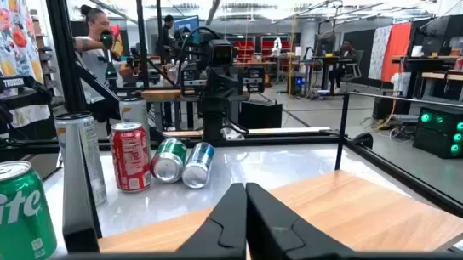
Input: Can you tell me the distance from the gripper's fingers to the blue-and-silver can located at (196, 177)? (in mm) Format: JSON
Output: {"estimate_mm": 429}
Input: What is the distance that the fingertips are from the lid located at (7, 170)? (in mm) Format: JSON
Output: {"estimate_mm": 334}
